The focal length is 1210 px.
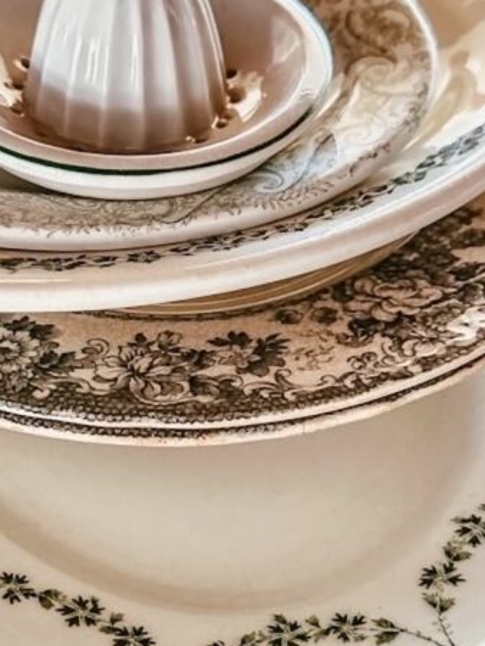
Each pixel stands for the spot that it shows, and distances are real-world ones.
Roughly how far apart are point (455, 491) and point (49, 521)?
0.34 feet

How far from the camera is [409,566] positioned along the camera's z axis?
0.29 meters

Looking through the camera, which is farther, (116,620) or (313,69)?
(313,69)

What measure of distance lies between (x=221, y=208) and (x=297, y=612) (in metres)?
0.10

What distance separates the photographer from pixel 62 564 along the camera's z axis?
29 centimetres

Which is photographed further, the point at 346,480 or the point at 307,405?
the point at 346,480

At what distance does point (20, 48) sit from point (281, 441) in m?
0.15

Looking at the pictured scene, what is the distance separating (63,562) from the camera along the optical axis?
0.29m

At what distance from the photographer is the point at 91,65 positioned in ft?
1.11

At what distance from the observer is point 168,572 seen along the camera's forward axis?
29 cm

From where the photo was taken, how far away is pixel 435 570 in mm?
289

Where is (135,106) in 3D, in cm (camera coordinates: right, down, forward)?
(-3, -6, 34)

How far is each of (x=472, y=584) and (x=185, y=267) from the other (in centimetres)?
11

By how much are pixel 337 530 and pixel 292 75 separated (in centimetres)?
13

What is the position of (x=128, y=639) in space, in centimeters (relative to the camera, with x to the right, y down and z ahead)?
(-3, 7, 28)

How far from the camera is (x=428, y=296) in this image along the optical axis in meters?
0.29

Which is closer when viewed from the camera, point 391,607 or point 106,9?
point 391,607

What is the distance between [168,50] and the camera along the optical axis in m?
0.34

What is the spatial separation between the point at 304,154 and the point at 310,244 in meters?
0.07

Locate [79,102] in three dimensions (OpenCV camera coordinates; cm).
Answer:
(-5, -6, 34)

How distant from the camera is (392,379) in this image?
265mm
